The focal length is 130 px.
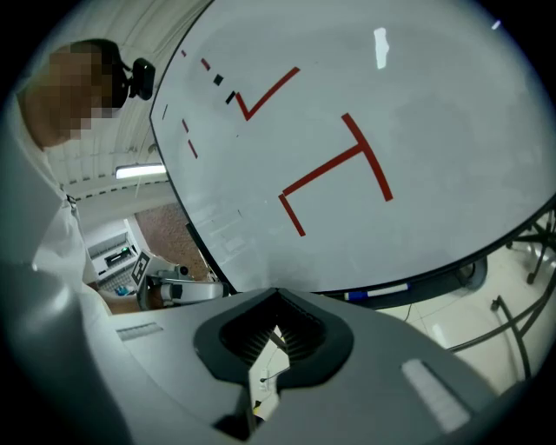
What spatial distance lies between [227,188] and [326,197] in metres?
0.204

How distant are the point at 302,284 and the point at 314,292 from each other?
0.031 metres

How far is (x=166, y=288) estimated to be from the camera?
0.460ft

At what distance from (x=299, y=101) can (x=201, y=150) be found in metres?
0.245

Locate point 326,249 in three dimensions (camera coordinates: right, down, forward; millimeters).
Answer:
(79, 46, 212)

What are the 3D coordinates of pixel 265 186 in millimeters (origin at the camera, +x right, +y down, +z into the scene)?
(-24, -61, 223)

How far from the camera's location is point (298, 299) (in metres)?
0.087

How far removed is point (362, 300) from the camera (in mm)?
187

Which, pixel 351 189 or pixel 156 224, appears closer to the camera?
pixel 351 189

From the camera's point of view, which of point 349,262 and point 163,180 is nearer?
point 349,262

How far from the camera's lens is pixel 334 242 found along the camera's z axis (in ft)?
0.658

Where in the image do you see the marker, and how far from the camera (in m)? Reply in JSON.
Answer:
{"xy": [379, 291], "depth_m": 0.175}

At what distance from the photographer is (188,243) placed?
362.5 cm

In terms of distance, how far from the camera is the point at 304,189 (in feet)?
0.630

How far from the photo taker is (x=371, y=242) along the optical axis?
171mm

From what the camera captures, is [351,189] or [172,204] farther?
[172,204]

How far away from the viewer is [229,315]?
61 mm

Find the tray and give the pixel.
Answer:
(440, 286)

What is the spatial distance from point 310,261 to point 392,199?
0.549 feet
